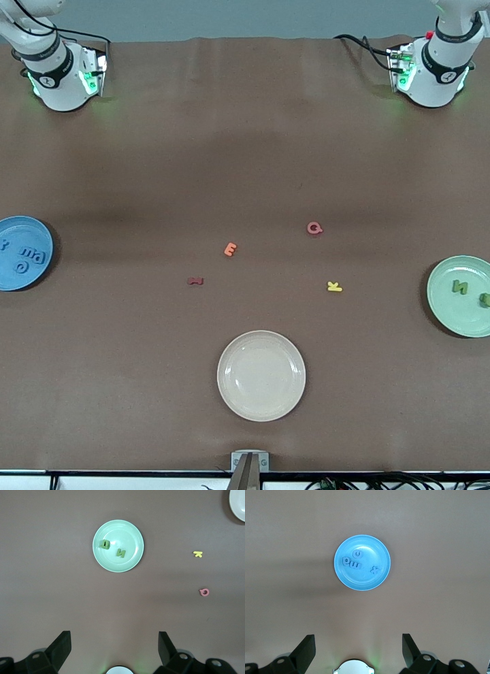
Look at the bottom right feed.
whats the distance gripper tips -> the blue plate at pixel (360, 581)
Measure in centimetres. 39.5
